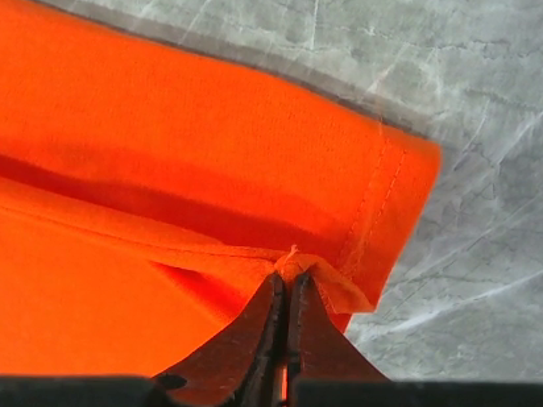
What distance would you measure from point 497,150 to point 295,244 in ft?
0.243

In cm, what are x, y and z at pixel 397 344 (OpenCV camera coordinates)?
(5.1, 5.8, 20.7)

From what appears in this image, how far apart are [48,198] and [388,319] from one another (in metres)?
0.134

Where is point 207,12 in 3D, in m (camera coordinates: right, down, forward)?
(-0.019, -0.057, 0.157)

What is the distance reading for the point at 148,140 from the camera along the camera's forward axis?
0.176 m

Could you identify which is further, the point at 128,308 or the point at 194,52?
the point at 128,308

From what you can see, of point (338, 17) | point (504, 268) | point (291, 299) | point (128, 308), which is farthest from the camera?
point (128, 308)

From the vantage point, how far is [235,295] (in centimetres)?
19.3

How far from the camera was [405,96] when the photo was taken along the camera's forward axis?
0.528 feet

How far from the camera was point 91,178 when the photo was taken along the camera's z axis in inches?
7.26

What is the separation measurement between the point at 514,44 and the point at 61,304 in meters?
0.190

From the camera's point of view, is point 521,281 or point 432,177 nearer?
point 432,177

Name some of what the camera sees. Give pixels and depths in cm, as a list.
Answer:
- orange t-shirt (74,173): 18.5 cm

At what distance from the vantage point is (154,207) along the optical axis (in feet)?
0.608

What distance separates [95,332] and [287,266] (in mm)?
104

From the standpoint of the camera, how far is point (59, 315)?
0.705ft

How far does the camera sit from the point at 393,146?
16.3 cm

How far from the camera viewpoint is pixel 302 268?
0.515 feet
